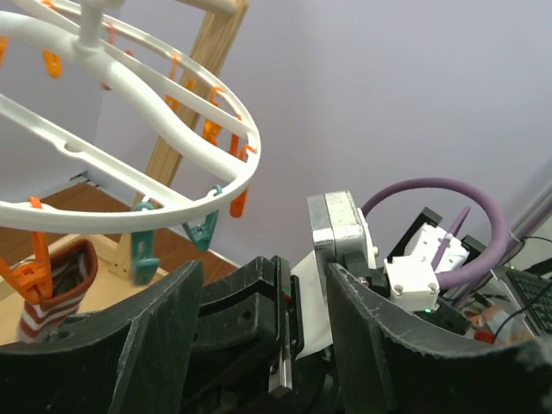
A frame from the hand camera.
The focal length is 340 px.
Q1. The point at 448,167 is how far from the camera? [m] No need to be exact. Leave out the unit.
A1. 0.74

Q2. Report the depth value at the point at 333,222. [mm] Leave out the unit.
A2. 148

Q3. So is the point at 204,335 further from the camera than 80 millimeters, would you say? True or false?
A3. True.

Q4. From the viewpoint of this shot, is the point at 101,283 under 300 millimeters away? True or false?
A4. False.

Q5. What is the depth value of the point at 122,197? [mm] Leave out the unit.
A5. 929

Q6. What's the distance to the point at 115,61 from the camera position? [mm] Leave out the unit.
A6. 270

